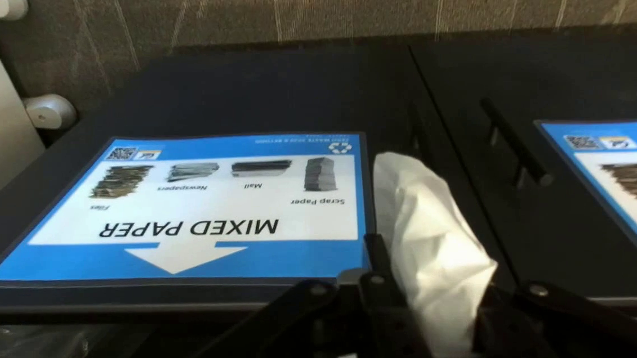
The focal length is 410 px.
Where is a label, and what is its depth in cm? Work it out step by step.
Pixel: (178, 210)
Edge pixels: (52, 209), (364, 205)
Size in the image = √((364 - 52)² + (209 - 205)²) = 312 px
Real size ≈ 28.5 cm
Distance = focal length × real size / size in the image = 410 × 28.5 / 312 = 37.5 cm
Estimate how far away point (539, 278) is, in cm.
28.5
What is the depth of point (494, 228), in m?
0.329
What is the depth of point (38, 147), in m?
0.961
